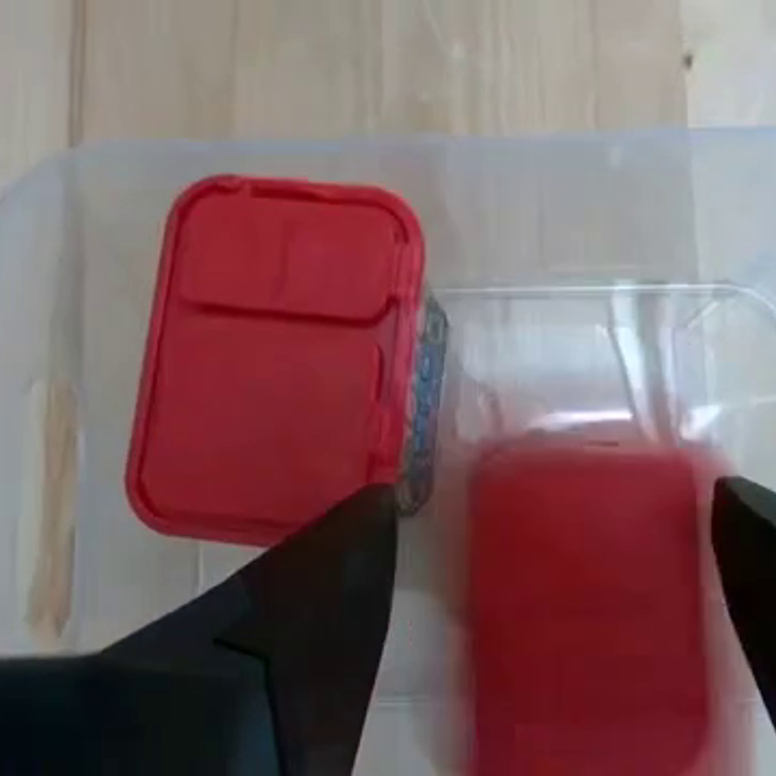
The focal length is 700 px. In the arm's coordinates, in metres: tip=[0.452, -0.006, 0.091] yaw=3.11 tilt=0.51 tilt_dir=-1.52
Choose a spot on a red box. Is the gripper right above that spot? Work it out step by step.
Red box: at (593, 593)
Spot straight below the gripper: (547, 506)
Offset right in the picture ≈ 0.007 m
Offset up in the picture ≈ -0.014 m
Picture right, in the arm's axes = (cos(yaw), sin(yaw)) = (cos(3.11), sin(3.11)) = (-1.000, 0.032)
Picture up, in the arm's axes = (-sin(yaw), cos(yaw)) = (-0.032, -1.000)
Move = offset right × picture right + offset up × picture up = 0.007 × (-1.000, 0.032) + (-0.014) × (-0.032, -1.000) = (-0.007, 0.014) m
Goal = tip + move = (0.452, -0.006) + (-0.007, 0.014) = (0.445, 0.008) m
Distance to move = √((-0.007)² + 0.014²) = 0.016 m
Lined up (within 0.02 m)? 0.016 < 0.02, so yes
